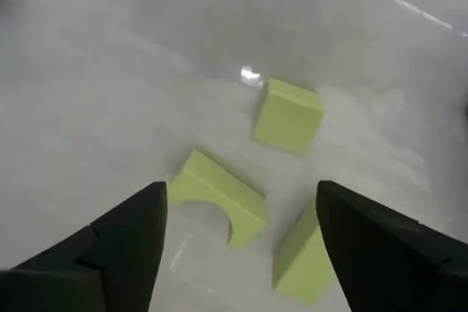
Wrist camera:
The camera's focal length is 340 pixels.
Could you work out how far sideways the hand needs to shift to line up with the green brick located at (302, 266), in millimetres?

Right 43 mm

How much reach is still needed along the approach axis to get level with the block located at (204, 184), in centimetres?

8.4 cm

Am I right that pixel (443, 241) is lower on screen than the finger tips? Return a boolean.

True

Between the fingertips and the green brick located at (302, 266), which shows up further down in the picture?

The green brick located at (302, 266)

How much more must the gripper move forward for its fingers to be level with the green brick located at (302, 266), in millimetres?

78 mm

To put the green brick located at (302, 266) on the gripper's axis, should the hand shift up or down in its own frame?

Down

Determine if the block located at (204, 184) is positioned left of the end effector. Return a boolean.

True

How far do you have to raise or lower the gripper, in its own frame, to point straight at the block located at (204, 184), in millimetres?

Down 38 mm

